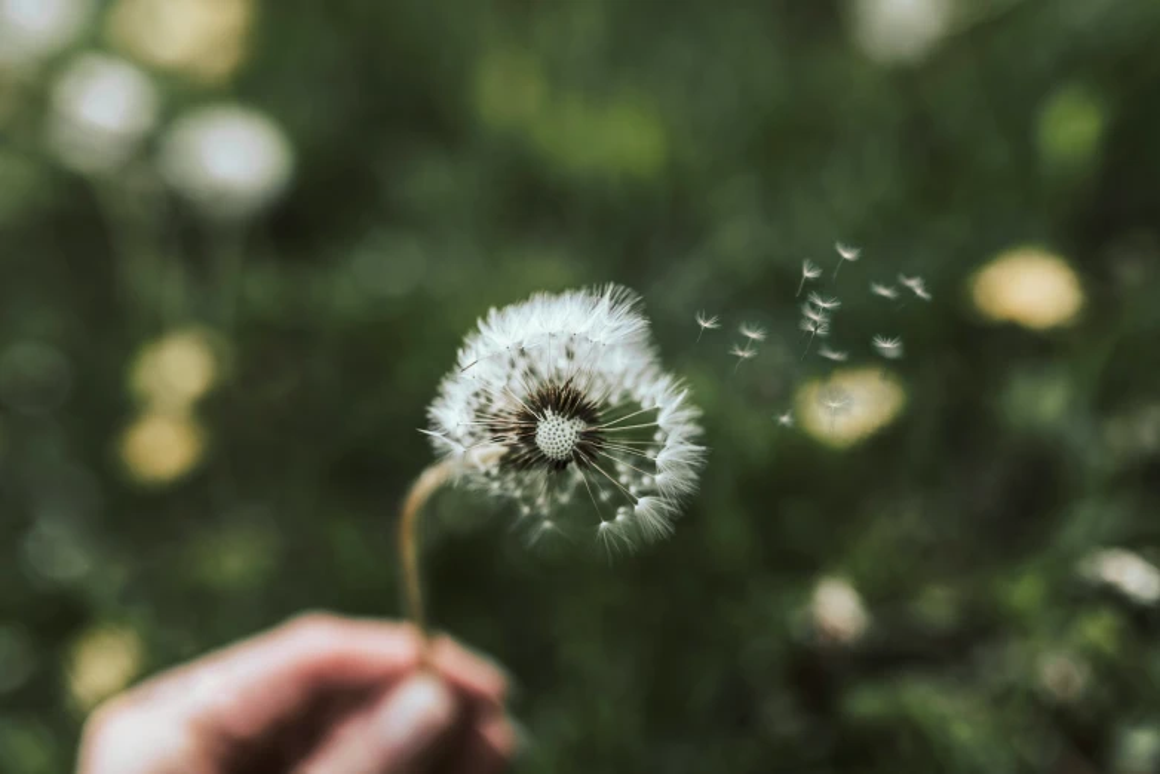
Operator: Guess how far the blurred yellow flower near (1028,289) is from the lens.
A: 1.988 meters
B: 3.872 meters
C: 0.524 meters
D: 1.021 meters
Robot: C
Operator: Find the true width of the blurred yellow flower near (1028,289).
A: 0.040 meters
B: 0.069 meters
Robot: A
